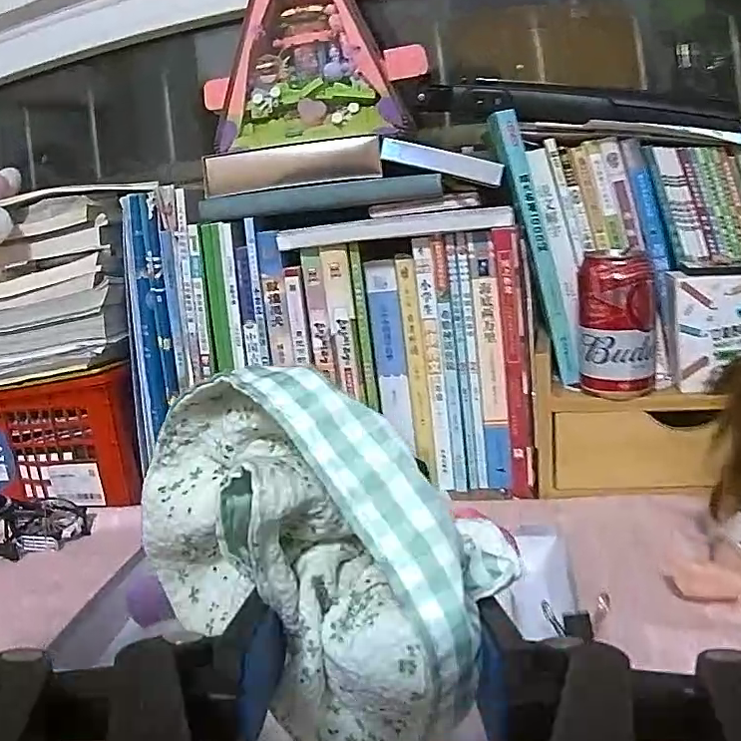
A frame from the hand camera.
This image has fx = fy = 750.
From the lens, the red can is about fifty-six centimetres away.
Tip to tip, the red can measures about twelve centimetres.
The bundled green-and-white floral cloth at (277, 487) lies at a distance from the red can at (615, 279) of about forty-nine centimetres.
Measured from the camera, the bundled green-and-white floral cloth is thirteen centimetres away.
